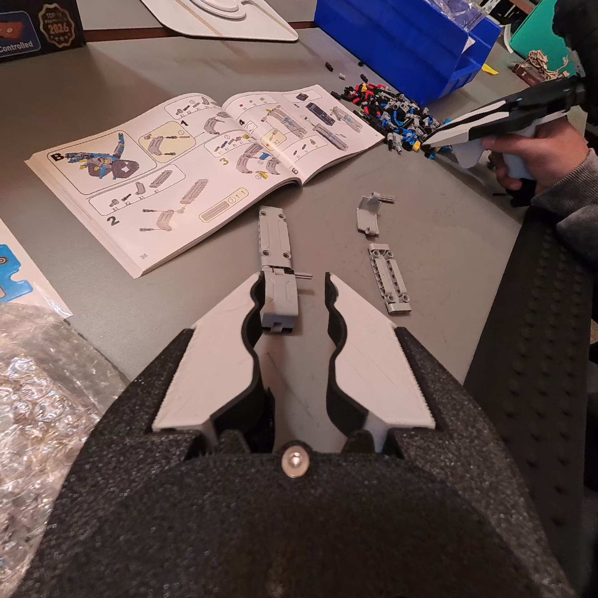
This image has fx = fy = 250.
[INFO] Euclidean distance the curved grey panel at (367, 216) to the open instruction booklet at (194, 162) (inches): 7
[INFO] camera-to-long grey panel at (273, 233) distance (inches): 8
[INFO] range to the grey beam at (388, 278) (inches): 9
[INFO] straight-line distance the long grey panel at (273, 233) to the grey beam at (388, 278) (inches): 5
[INFO] the curved grey panel at (367, 216) observed depth (inches): 11
[INFO] the black mat at (533, 356) ↔ point (407, 30) distance (inches): 20
[INFO] depth difference (the open instruction booklet at (194, 162) farther than point (37, 396)) (inches): 5
[INFO] the black mat at (533, 356) camera depth (inches): 9
